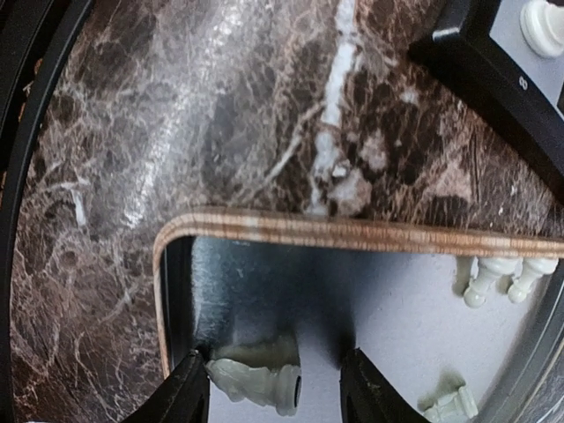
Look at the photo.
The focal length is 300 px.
### What's the difference between how far the spot at (x=47, y=382) is and how far the spot at (x=428, y=140) is from the camera?
2.3 cm

### Can you estimate how far the spot at (x=428, y=140) is from the spot at (x=123, y=174)?
8.9 cm

### What's the distance to the spot at (x=233, y=104) from the camera position?
7.6 cm

### Q: distance between the spot at (x=233, y=104) and the spot at (x=245, y=87)?
0.6 cm

### How far would I have to move to get from the spot at (x=278, y=46) to the spot at (x=47, y=382) in a straight line?
17.1 cm

### Estimate depth: the spot at (x=123, y=174).
8.0 cm

